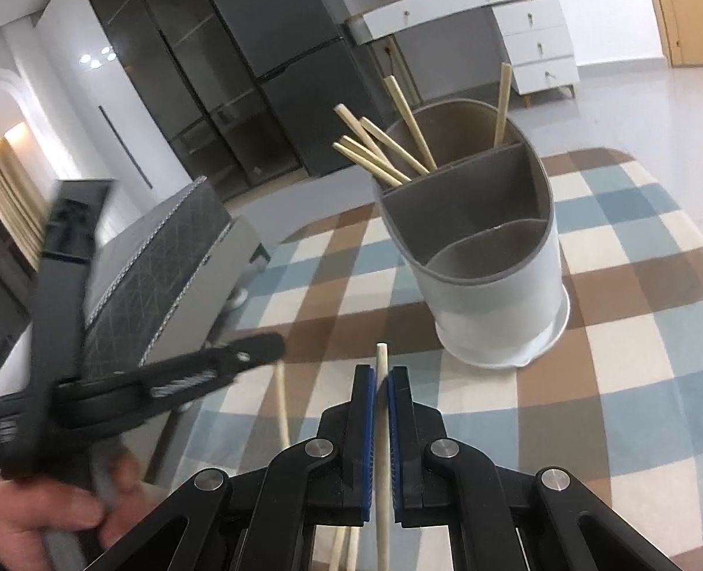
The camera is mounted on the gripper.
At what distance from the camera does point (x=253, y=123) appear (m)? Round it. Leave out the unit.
1.83
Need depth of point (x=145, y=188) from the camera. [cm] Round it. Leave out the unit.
226
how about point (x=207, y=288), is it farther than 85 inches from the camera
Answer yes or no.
no
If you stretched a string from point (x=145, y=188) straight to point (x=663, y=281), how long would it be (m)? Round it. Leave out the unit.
2.82
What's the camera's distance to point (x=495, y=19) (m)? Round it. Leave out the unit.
1.21
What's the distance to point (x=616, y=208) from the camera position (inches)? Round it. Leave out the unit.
12
